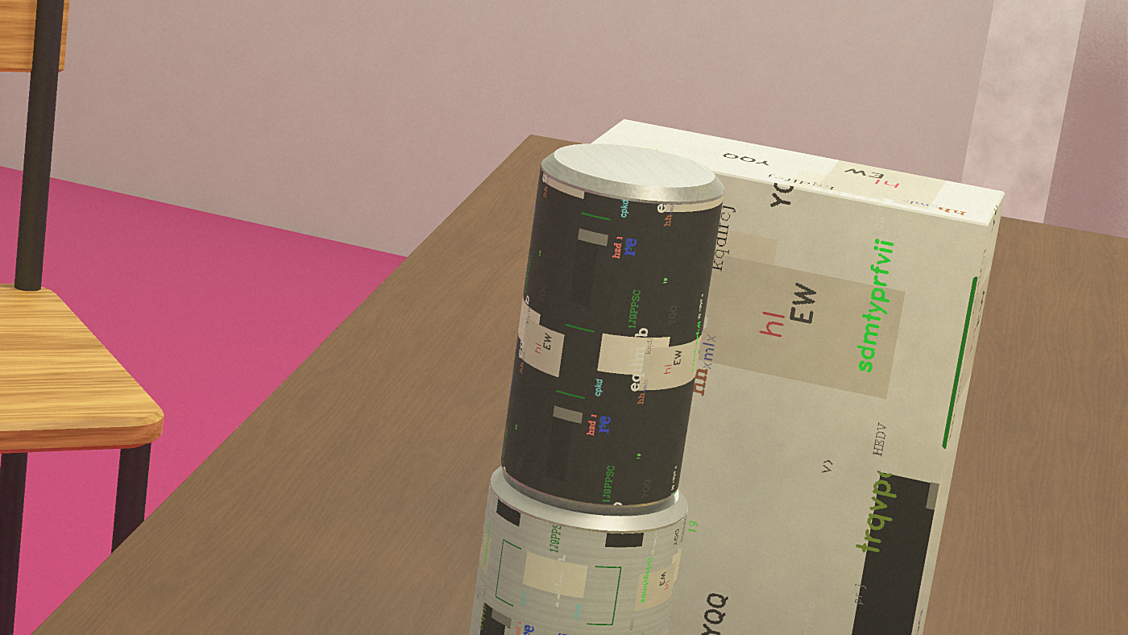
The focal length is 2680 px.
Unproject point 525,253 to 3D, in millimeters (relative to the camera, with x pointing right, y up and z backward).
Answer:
(-24, 41, -1692)

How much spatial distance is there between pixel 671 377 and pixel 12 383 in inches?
65.76

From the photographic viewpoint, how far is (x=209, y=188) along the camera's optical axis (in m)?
4.890

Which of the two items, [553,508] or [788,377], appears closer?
[553,508]

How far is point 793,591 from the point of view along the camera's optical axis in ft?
3.615

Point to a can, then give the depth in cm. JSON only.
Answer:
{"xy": [611, 326], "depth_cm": 93.5}

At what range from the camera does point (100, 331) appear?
416.3cm

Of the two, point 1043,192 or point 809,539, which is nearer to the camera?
point 809,539

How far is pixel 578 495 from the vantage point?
954mm

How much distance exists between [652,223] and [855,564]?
231 millimetres

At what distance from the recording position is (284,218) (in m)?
4.856

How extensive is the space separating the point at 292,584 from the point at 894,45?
3.398 metres

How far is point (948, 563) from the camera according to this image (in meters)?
1.268

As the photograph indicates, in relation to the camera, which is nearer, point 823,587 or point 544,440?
point 544,440

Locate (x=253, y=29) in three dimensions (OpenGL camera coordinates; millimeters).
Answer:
(-556, 515, -4787)

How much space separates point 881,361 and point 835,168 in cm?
8.6

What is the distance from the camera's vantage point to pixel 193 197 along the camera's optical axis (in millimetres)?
4905

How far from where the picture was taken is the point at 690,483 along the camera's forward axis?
1.102 m
